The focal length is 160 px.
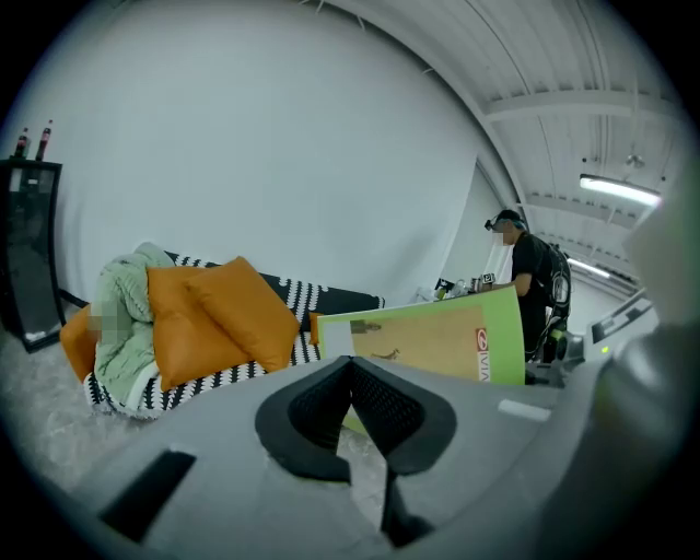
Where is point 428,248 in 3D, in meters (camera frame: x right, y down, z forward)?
(0.690, -0.245, 1.384)

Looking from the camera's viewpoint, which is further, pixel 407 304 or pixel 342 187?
pixel 407 304

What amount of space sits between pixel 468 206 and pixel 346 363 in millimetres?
2307

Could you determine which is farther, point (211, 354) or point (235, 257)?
point (235, 257)

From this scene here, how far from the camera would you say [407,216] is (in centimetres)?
118.5

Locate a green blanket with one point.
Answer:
(119, 318)

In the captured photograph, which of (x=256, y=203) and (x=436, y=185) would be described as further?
(x=436, y=185)

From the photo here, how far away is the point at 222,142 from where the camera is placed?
1.932 ft

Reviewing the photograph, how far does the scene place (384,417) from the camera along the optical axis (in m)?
0.070

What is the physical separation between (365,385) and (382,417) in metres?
0.020

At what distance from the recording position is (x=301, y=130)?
73.0cm

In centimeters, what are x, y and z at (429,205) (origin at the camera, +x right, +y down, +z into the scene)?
(65.5, -59.4, 124.2)

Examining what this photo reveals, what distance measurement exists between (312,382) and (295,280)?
0.961m

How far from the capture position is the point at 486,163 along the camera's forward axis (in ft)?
4.824

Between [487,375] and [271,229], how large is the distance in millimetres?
989

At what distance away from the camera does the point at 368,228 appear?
3.563ft

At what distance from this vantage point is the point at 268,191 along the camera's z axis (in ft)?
2.561

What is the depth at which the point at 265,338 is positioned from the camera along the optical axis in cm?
59.8
